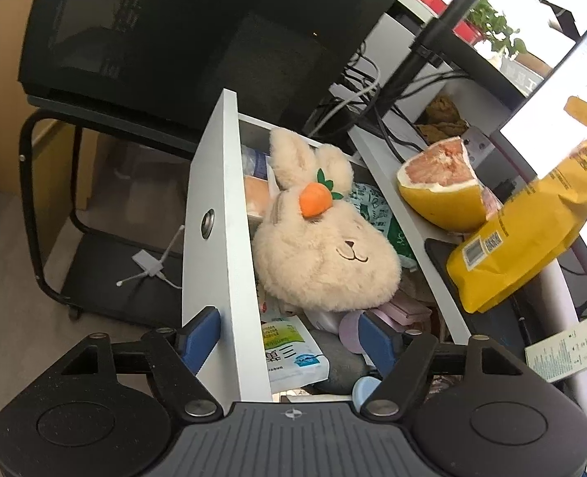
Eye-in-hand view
- Range to the white drawer @ column 216, row 201 in meters?
= 0.195
- Is a black wheeled stand visible?
= yep
- Give the pixel coordinates of the orange carrot.
= column 315, row 200
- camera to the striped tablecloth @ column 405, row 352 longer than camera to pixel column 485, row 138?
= no striped tablecloth in view
- Locate the halved pomelo with one point.
= column 442, row 188
- What distance is pixel column 131, row 238 from the camera at in meters?
= 0.935
